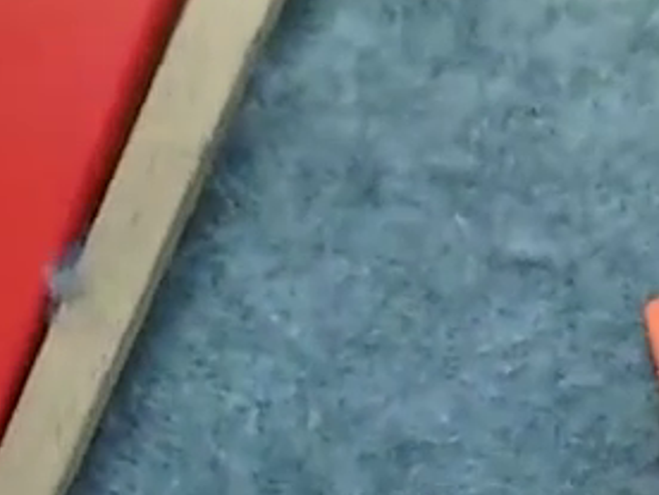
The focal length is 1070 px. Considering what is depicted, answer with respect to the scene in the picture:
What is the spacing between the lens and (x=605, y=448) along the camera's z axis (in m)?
0.156

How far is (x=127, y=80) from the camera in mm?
147

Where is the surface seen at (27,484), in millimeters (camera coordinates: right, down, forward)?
(-42, 34, 162)

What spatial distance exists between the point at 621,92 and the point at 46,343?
8.6 centimetres

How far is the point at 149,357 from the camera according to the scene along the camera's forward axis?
0.539 feet

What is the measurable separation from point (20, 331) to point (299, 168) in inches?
1.72

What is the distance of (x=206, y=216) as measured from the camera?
158 millimetres

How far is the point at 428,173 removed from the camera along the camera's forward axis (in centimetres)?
15.1

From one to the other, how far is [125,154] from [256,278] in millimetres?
25

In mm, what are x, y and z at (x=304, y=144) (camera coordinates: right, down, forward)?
(-3, -14, 154)

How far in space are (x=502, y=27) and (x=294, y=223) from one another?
40 millimetres

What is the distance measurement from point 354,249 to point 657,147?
4.5 centimetres

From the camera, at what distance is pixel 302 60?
0.497 ft

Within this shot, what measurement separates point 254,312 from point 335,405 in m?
0.018

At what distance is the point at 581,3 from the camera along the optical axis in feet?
0.472

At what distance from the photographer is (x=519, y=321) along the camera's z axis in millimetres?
154

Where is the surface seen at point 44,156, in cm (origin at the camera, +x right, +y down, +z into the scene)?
(-3.6, -1.1, 15.0)

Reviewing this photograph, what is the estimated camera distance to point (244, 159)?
0.510 feet
